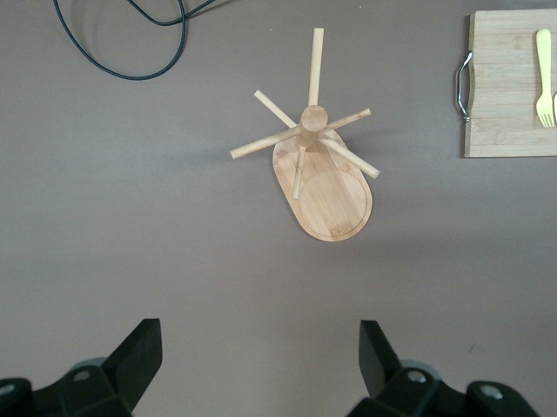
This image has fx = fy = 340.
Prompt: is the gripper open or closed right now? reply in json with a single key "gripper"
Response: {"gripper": "open"}

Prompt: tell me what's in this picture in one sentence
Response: a gripper's two black fingers are over a plain grey surface with a wooden stand that has pegs sticking out, a wooden board with a metal handle and a light-coloured fork on it, and a dark cable.

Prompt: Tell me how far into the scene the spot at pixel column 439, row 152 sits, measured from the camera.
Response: about 59.2 cm

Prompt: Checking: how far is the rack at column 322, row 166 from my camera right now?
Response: about 58.5 cm

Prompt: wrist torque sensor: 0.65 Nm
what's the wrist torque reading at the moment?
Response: 0.65 Nm

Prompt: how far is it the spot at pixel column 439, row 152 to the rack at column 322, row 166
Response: about 21.0 cm

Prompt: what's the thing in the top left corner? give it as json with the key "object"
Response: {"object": "dark cable"}

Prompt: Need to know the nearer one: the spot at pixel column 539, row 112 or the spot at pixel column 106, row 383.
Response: the spot at pixel column 106, row 383

